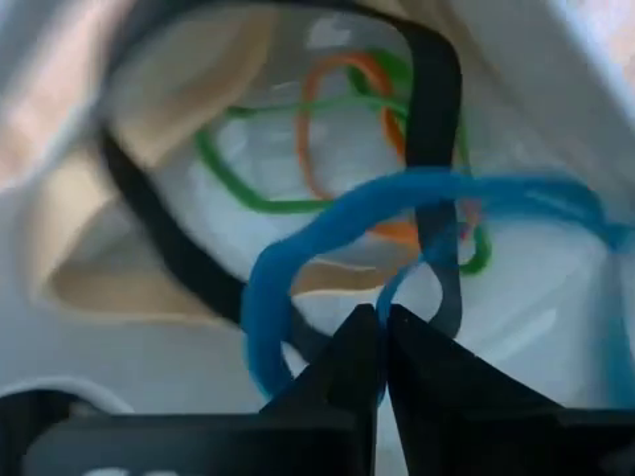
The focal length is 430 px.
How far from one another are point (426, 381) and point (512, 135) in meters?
0.089

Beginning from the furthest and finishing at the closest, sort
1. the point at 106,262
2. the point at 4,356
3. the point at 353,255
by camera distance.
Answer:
the point at 4,356, the point at 106,262, the point at 353,255

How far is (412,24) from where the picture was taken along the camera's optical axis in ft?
0.380

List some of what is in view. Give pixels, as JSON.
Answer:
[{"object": "blue rubber band", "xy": [306, 251]}]

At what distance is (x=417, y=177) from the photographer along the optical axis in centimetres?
13.6

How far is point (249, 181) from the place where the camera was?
14.9 centimetres

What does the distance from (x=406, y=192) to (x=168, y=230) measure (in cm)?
8.9

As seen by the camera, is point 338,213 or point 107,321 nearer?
point 338,213

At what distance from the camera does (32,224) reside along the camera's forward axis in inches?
6.68

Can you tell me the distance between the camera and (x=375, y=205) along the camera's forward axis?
142 millimetres

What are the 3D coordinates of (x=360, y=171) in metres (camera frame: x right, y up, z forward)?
(0.014, 0.022, 0.141)

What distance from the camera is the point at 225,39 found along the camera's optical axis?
128 millimetres

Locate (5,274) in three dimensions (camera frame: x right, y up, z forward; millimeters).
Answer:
(-130, -15, 183)

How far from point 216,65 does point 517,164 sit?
3.83 inches

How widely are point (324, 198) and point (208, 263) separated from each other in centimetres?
5.4

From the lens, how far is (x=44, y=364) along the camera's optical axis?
19.4 cm

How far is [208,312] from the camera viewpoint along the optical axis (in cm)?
17.6

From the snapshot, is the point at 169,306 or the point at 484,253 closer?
the point at 484,253
